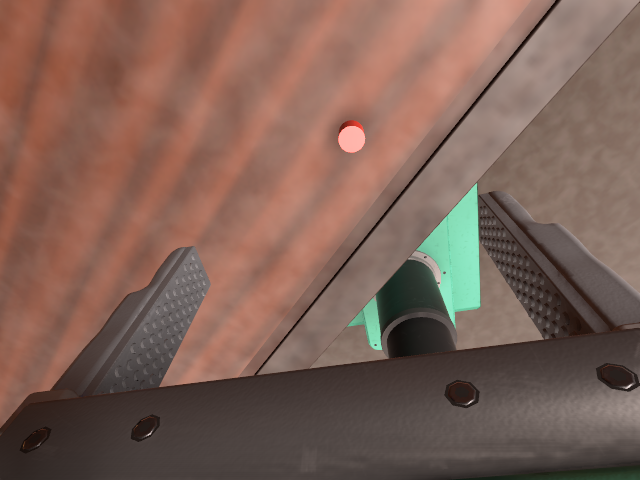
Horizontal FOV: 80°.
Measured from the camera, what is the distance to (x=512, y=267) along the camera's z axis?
0.375ft

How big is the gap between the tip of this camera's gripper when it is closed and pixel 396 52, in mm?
221

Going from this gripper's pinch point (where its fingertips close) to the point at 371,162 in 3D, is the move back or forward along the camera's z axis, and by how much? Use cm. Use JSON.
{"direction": "forward", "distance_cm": 19.6}

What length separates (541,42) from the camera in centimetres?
29.2

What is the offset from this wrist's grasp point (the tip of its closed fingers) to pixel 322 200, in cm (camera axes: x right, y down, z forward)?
(-0.3, -3.9, 21.7)

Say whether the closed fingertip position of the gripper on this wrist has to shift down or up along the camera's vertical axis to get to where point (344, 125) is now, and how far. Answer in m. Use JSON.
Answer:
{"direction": "up", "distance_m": 0.097}

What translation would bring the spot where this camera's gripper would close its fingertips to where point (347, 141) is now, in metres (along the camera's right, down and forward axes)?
(0.017, -0.083, 0.166)

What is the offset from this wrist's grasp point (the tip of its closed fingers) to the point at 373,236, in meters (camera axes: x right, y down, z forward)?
(0.048, -0.005, 0.227)

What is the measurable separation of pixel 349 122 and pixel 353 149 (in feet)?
0.08

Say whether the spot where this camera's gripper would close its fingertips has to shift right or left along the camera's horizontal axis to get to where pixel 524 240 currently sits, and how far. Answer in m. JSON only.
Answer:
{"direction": "right", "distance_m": 0.052}

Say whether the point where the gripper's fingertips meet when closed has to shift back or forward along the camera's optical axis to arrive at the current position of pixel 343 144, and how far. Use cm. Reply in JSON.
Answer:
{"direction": "forward", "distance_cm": 16.7}

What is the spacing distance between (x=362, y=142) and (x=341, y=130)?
20mm

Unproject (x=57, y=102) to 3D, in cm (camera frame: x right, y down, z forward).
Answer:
(-23.0, -12.1, 33.6)

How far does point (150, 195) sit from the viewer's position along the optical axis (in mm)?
375

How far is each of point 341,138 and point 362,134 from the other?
0.02 metres

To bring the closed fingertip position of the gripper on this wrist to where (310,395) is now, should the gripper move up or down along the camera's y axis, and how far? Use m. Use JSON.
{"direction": "down", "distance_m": 0.024}

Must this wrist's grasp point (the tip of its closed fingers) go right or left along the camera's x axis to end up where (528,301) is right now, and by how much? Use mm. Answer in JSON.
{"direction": "right", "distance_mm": 52}

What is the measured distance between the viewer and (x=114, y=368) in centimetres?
10.0

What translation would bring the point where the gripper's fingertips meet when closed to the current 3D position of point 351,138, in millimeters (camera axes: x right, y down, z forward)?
(21, -85, 165)

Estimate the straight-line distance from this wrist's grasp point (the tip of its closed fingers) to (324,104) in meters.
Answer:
0.21
